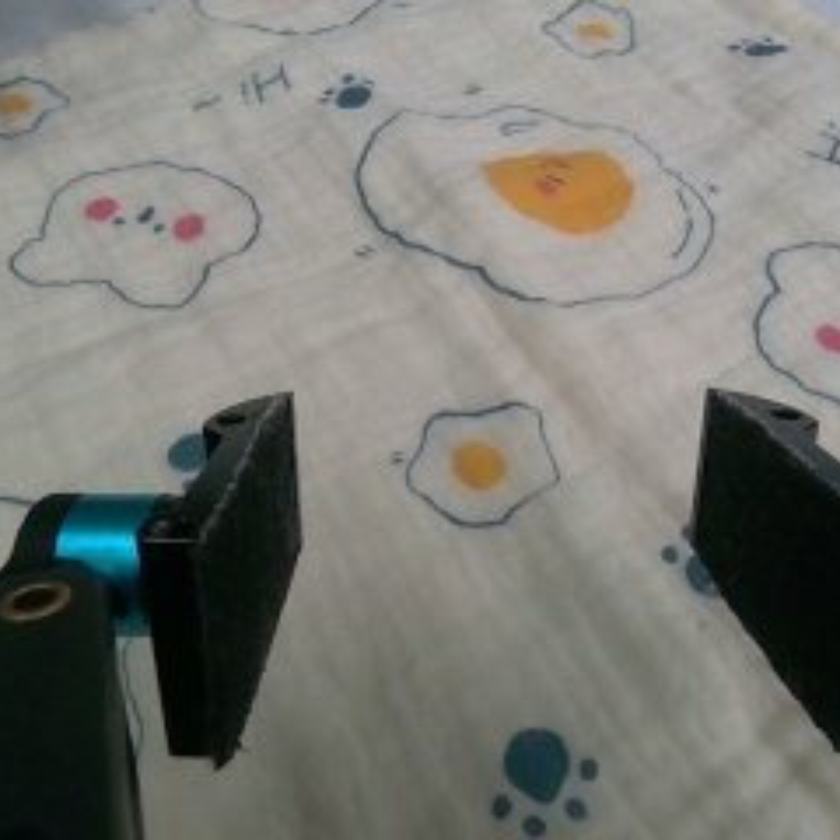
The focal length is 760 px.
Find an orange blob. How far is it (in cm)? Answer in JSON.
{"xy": [565, 187], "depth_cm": 19.5}
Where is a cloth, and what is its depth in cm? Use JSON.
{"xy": [484, 218], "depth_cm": 18.9}
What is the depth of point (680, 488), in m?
0.146
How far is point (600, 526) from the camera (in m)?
0.142
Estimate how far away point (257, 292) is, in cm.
17.6
